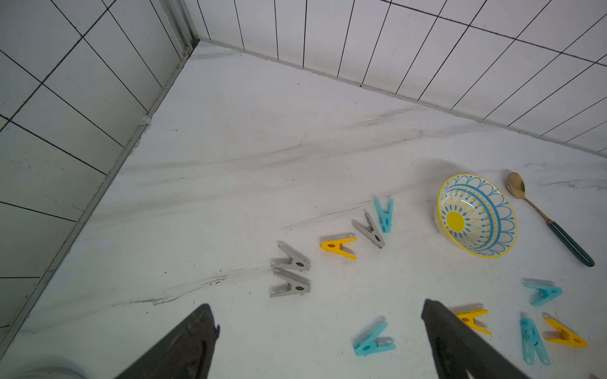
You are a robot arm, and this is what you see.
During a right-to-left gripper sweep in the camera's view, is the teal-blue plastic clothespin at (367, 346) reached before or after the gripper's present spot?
before

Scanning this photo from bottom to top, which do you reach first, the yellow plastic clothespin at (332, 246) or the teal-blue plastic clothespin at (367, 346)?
the teal-blue plastic clothespin

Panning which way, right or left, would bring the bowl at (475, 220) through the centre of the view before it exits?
right

